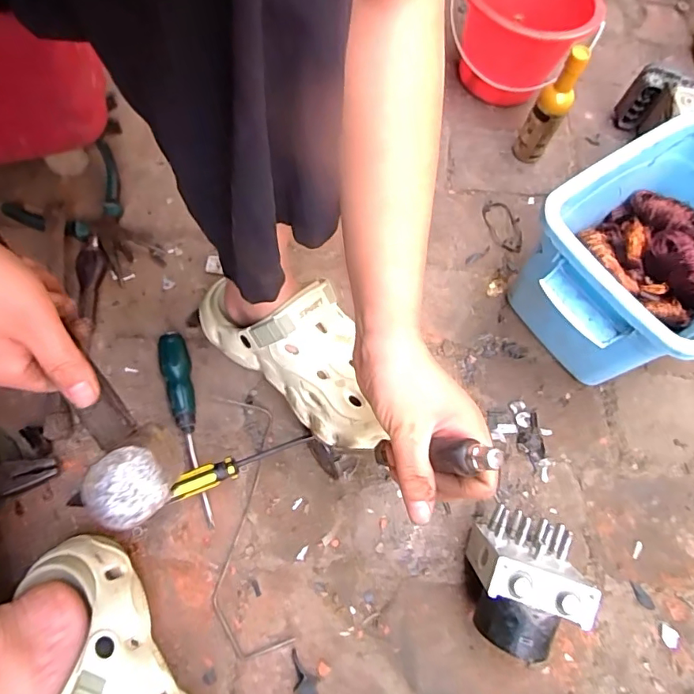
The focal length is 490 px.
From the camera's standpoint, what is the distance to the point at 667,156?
0.561 m

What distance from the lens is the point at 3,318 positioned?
26.4 centimetres

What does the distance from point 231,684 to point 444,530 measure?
0.767 ft

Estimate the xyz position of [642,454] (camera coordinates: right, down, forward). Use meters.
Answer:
(0.324, 0.119, 0.539)

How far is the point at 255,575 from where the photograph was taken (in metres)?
0.460

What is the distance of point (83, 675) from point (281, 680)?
6.50 inches

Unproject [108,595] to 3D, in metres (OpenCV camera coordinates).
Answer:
(-0.189, 0.197, 0.388)

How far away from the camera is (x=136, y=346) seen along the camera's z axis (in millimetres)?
538

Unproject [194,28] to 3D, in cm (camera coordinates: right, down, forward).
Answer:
(-6.7, -14.0, 21.5)

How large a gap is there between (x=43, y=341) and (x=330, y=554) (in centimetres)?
32.5

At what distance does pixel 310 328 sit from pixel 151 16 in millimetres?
269

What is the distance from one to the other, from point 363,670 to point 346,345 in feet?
0.949

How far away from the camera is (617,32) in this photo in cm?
83.7

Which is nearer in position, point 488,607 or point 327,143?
point 327,143

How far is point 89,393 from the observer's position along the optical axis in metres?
0.294

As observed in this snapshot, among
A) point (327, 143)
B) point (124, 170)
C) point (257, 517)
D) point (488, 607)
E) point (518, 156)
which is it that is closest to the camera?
point (327, 143)

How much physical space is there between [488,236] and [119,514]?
53.8 centimetres

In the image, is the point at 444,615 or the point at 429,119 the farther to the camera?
the point at 444,615

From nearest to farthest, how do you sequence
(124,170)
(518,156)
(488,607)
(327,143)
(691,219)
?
(327,143) < (488,607) < (691,219) < (124,170) < (518,156)

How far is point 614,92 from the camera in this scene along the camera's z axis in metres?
0.755

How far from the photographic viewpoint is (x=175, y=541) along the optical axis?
463 millimetres

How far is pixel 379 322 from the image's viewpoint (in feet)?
1.043

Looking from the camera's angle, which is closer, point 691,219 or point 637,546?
point 637,546
